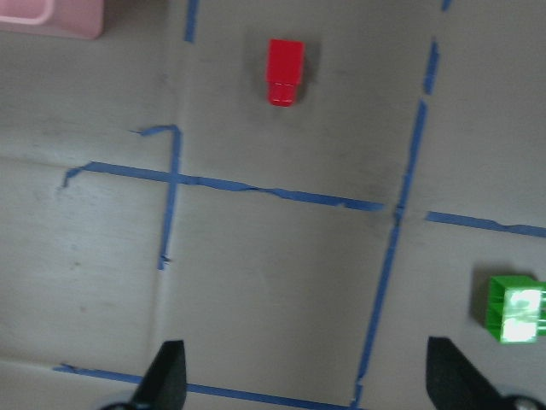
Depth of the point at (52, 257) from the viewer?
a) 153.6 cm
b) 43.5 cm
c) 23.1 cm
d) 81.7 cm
b)
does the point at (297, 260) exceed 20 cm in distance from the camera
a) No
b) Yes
b)
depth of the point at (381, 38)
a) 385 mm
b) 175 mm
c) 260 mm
a)
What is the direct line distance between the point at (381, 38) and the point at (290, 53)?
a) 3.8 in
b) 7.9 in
a)
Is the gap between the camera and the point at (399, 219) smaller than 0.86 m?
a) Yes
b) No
a)
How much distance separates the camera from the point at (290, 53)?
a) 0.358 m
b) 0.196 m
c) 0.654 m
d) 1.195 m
a)
